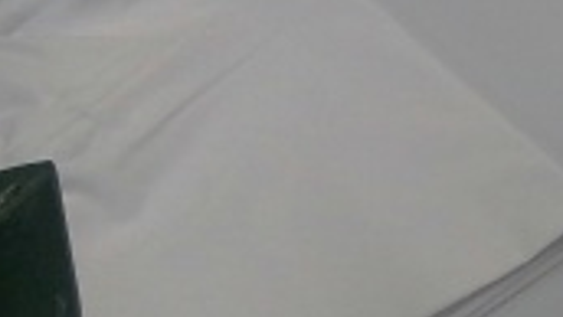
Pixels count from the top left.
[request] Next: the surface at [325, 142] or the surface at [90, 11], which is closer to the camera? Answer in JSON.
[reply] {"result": "surface at [325, 142]"}
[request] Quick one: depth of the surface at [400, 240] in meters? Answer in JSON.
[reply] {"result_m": 0.210}
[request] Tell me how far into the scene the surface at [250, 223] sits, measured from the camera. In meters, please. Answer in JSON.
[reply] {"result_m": 0.220}
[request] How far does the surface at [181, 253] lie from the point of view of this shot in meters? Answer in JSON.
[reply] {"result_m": 0.216}
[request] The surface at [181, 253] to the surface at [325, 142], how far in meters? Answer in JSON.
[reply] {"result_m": 0.060}
